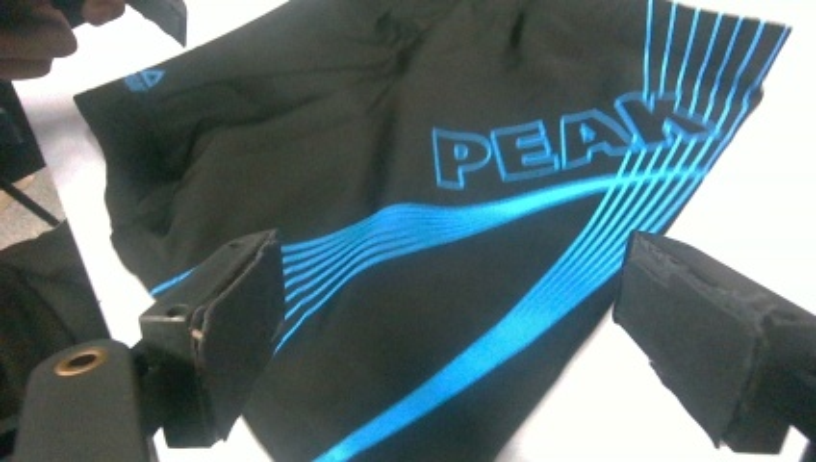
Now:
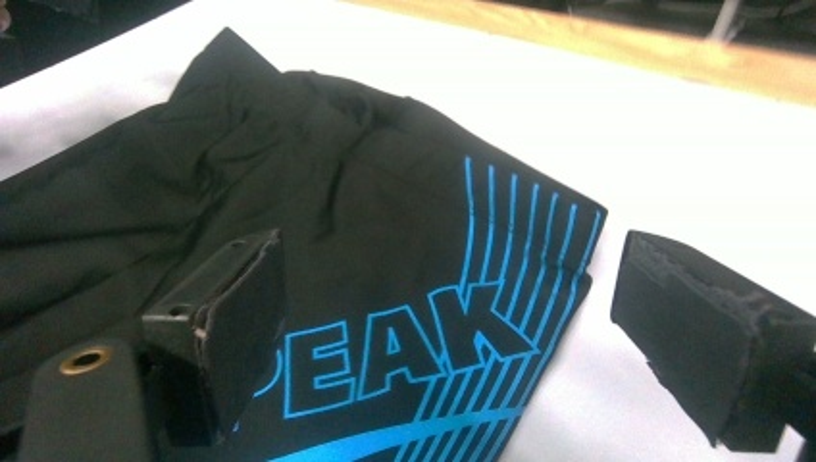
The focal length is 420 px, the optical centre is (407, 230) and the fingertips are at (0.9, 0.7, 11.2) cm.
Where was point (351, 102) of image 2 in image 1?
out of view
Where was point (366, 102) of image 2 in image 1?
out of view
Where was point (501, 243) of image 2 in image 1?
[676, 66]
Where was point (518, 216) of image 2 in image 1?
[696, 43]
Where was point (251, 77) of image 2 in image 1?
out of view
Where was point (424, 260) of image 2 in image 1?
[607, 81]
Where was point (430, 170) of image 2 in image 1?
[609, 12]
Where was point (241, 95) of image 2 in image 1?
out of view
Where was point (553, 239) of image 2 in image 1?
[733, 58]
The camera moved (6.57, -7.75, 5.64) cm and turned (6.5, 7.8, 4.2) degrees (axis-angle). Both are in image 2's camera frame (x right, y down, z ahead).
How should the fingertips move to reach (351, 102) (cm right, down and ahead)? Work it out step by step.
Same point in image 1: out of view, so can't triangulate
Estimated depth ≈ 27.9 cm
Right of the camera = (x − centre x) × depth ÷ focal length = (351 − 407) × 27.9 ÷ 420 = -3.7 cm
Down from the camera = (y − centre y) × depth ÷ focal length = (102 − 230) × 27.9 ÷ 420 = -8.5 cm
Offset = (right, down, depth) − fingertips = (-3.7, -8.5, 27.9) − (0.9, 0.7, 11.2) = (-4.6, -9.2, 16.7) cm
Would the fingertips close on that exact spot? no
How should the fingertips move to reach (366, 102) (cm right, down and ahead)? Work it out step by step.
Same point in image 1: out of view, so can't triangulate
Estimated depth ≈ 27.4 cm
Right of the camera = (x − centre x) × depth ÷ focal length = (366 − 407) × 27.4 ÷ 420 = -2.7 cm
Down from the camera = (y − centre y) × depth ÷ focal length = (102 − 230) × 27.4 ÷ 420 = -8.4 cm
Offset = (right, down, depth) − fingertips = (-2.7, -8.4, 27.4) − (0.9, 0.7, 11.2) = (-3.6, -9.1, 16.2) cm
Would the fingertips close on that exact spot? no
